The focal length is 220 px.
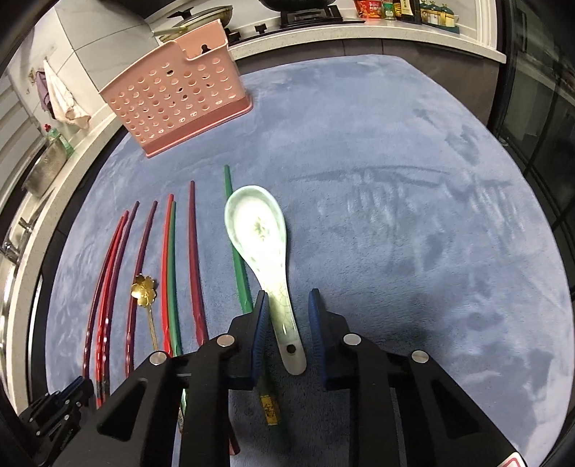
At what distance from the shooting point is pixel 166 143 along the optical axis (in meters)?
0.28

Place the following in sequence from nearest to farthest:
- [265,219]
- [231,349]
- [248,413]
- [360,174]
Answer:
[231,349] → [248,413] → [265,219] → [360,174]

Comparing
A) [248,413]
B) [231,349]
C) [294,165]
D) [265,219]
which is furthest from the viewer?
[294,165]

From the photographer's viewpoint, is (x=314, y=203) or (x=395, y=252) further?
(x=314, y=203)

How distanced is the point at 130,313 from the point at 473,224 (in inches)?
11.16

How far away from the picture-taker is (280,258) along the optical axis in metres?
0.14

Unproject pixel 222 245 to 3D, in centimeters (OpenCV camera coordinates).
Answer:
(-5.0, 0.9, 16.7)

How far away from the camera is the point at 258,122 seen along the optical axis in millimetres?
251

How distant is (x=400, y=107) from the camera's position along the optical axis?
211mm

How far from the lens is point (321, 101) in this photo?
247 mm

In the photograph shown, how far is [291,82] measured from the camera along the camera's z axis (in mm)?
304

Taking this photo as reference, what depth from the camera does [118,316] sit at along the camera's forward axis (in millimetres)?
158

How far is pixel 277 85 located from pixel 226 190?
0.23 m

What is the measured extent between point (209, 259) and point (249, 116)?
7.97 inches

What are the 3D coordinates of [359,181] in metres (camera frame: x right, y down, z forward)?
(0.056, -0.041, 0.166)

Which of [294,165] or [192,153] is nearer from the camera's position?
[294,165]

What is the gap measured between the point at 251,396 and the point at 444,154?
0.24 metres

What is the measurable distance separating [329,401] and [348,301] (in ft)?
0.20

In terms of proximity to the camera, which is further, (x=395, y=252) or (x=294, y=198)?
(x=294, y=198)

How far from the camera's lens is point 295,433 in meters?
0.09

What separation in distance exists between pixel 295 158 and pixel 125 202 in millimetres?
237

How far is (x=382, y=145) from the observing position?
0.18 meters

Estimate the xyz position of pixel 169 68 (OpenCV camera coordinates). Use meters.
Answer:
(-0.143, -0.203, 0.189)
